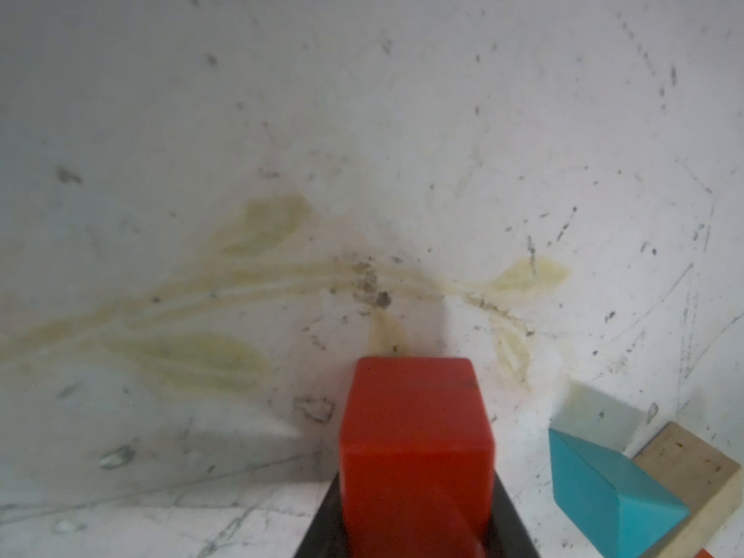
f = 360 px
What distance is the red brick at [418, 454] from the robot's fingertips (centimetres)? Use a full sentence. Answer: The red brick at [418, 454] lies roughly 3.5 centimetres from the fingertips.
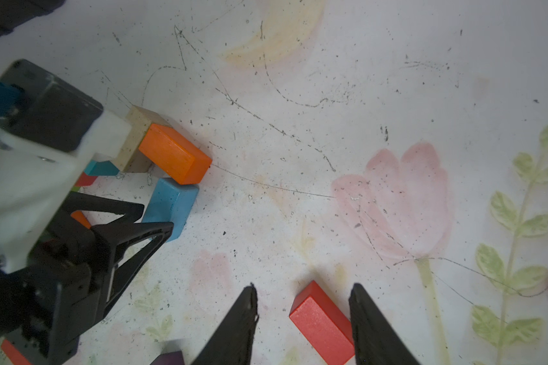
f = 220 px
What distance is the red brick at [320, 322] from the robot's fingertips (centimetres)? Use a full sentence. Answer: The red brick at [320, 322] lies roughly 11.6 centimetres from the fingertips.
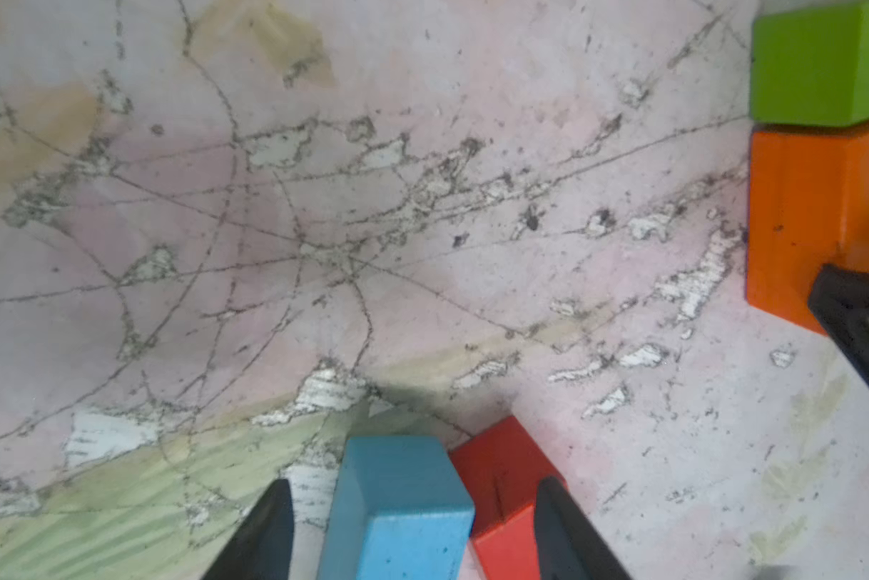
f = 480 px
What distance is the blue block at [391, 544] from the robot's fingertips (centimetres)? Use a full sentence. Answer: The blue block at [391, 544] lies roughly 2.6 centimetres from the fingertips.
